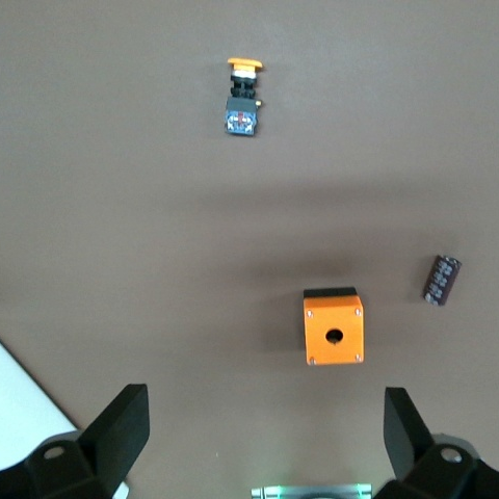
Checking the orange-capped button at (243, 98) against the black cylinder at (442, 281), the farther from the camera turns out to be the black cylinder.
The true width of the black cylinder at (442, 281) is 3 cm.
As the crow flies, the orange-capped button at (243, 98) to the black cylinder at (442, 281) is 33 cm.
